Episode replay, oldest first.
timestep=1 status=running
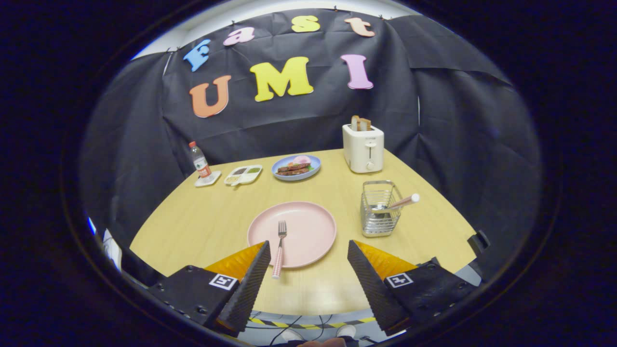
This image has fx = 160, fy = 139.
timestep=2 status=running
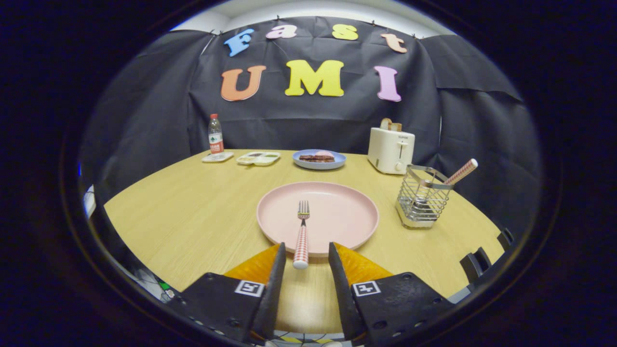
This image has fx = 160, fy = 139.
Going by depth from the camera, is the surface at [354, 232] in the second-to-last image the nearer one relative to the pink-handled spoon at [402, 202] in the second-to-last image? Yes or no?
No.
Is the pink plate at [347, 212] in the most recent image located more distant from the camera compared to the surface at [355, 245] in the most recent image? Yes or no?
Yes.
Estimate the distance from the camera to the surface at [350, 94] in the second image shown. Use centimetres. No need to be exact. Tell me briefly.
About 76 cm from the camera.
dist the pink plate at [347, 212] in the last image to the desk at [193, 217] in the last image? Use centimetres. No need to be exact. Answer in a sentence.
My estimate is 29 cm.
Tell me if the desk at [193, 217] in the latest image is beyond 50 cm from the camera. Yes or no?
No.
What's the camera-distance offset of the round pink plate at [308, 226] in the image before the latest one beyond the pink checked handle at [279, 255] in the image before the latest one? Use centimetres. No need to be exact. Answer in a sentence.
The gap is 10 cm.
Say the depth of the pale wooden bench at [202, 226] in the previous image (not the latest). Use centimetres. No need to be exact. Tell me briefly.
Roughly 35 cm.
